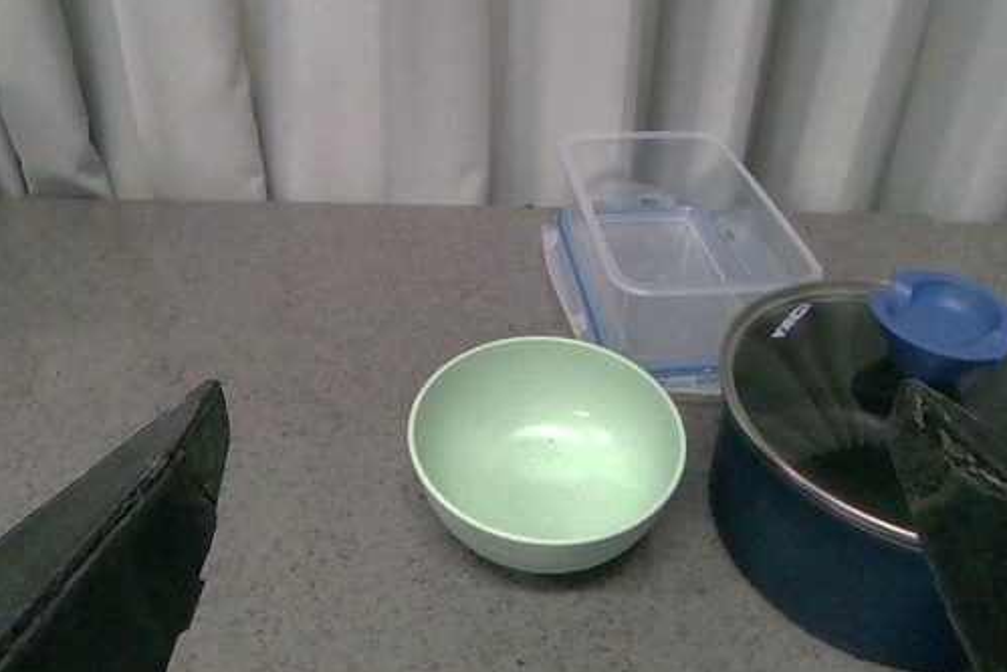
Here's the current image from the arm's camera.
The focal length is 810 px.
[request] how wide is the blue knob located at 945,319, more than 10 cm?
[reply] no
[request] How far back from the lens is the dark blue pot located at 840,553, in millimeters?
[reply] 324 mm
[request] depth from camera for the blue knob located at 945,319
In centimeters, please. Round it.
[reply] 34 cm
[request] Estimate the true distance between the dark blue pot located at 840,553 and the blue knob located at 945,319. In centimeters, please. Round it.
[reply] 11 cm
